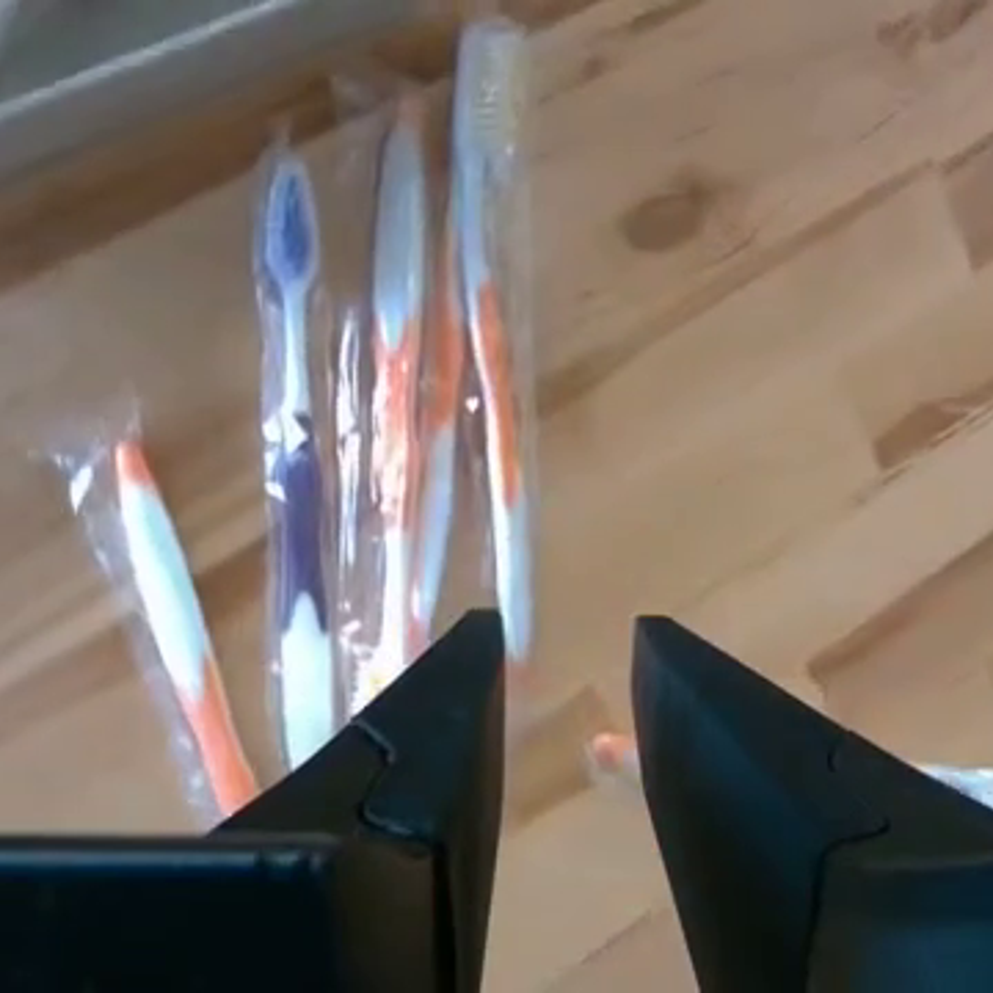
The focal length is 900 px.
fingertips to the orange-and-white toothbrush located at (153, 542) along approach axis (centimeters)	12.3
the orange-and-white toothbrush located at (153, 542) lateral displacement (centimeters; positive means right)	-9.8
